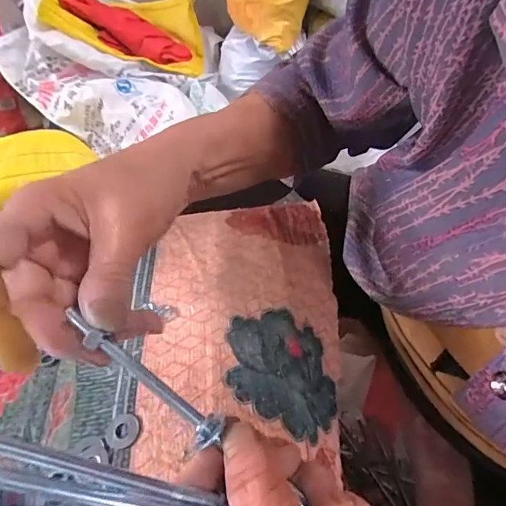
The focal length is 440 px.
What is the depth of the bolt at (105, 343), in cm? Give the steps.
Endpoints: (66, 315), (225, 432)
Physical size ≈ 8.7 cm
Size in pixels = √((225 - 66)² + (432 - 315)²) = 197 px
Distance from the camera = focal length · physical size / size in pixels = 440 · 8.7 / 197 = 19.4 cm
